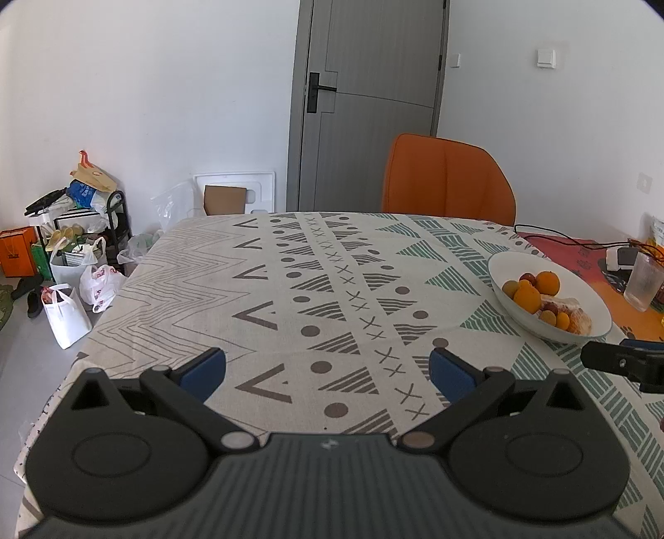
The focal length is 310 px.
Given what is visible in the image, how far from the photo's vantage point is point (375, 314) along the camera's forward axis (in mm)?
330

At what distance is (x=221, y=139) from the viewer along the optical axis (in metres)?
1.504

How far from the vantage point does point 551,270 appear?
0.399 metres

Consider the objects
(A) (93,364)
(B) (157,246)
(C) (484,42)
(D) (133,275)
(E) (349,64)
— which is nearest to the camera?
(A) (93,364)

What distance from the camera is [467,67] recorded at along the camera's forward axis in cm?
126.1

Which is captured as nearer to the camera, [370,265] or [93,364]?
[93,364]

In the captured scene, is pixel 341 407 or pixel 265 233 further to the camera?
pixel 265 233

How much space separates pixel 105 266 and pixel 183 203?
0.523m

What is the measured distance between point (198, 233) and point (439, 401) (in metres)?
0.422

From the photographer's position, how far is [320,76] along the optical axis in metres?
1.413

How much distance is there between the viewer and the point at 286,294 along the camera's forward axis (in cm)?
33.9

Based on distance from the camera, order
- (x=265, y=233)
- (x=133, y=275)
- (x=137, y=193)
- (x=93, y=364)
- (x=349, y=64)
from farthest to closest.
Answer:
(x=137, y=193), (x=349, y=64), (x=265, y=233), (x=133, y=275), (x=93, y=364)

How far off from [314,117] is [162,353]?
159.7cm

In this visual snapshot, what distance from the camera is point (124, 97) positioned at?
122.0 cm

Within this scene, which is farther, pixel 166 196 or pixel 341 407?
pixel 166 196

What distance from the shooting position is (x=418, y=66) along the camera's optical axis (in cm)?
145.2

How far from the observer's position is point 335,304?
337 mm

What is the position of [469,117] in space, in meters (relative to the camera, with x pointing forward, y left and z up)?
(1.345, -0.739, 0.837)

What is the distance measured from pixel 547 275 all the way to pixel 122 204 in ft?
6.438

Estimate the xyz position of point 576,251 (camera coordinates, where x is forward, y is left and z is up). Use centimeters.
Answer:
(59.6, -62.6, 6.4)

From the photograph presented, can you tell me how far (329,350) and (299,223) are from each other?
11.80 inches

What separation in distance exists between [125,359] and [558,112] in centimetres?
138.0

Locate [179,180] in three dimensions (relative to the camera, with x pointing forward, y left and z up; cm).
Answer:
(156.3, 85.8, 55.2)
